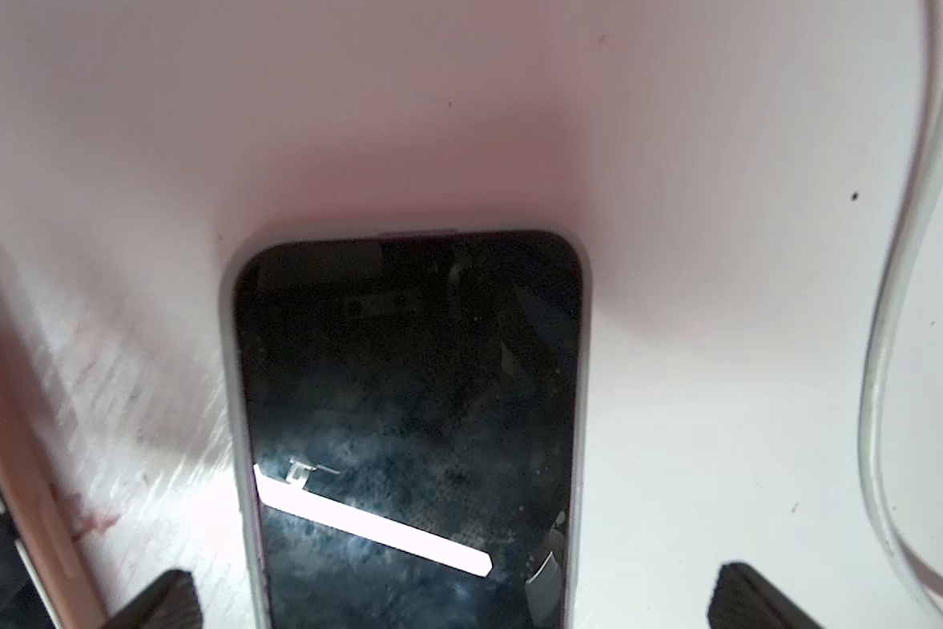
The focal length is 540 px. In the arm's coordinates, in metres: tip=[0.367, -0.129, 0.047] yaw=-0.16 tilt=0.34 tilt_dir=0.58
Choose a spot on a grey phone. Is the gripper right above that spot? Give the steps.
Grey phone: at (408, 433)
Where the gripper would land: (428, 501)
Offset right in the image ≈ -0.004 m
Offset up in the image ≈ 0.016 m
Image right, in the arm's axes = (cos(yaw), sin(yaw)) = (cos(-0.16), sin(-0.16)) = (0.987, -0.159)
Image up, in the arm's axes = (-sin(yaw), cos(yaw)) = (0.159, 0.987)
Move = offset right × image right + offset up × image up = -0.004 × (0.987, -0.159) + 0.016 × (0.159, 0.987) = (-0.001, 0.016) m
Goal = tip + move = (0.367, -0.129) + (-0.001, 0.016) = (0.366, -0.113) m
Length of the move = √((-0.001)² + 0.016²) = 0.016 m
Lined up (within 0.02 m)? 0.016 < 0.02, so yes
